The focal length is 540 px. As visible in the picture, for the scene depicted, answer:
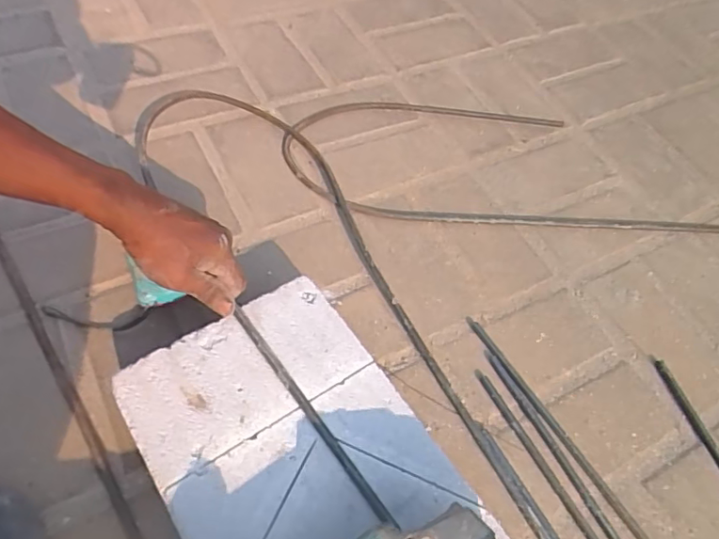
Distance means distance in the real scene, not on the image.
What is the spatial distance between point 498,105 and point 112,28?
60.5 centimetres

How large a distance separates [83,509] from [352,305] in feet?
1.04

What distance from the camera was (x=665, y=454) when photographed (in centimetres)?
52.6

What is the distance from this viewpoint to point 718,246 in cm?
67.2

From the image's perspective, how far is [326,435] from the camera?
44.7cm

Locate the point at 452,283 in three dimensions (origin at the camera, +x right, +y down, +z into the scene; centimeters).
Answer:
(11.1, 1.7, 63.7)

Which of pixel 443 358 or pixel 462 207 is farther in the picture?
pixel 462 207

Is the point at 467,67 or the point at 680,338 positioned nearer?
the point at 680,338

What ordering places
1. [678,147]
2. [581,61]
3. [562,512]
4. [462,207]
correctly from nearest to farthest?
[562,512] < [462,207] < [678,147] < [581,61]

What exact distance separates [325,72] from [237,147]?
210 mm

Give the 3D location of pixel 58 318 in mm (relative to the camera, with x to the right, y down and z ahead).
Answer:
(-311, 51, 567)

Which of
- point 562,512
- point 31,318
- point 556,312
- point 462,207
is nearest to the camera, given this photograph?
point 562,512

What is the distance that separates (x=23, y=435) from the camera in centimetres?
49.8

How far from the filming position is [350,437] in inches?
17.67

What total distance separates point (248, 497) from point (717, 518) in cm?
43.8

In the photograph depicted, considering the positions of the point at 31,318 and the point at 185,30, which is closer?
the point at 31,318

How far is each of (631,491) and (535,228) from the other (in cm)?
32.4

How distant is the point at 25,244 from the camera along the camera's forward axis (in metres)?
0.61

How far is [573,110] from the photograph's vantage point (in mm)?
798

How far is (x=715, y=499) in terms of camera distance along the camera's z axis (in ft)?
1.65

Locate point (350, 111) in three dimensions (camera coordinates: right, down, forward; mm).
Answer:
(-12, -231, 789)

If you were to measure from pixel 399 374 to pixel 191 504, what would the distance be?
23.9cm

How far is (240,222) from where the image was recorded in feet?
2.15
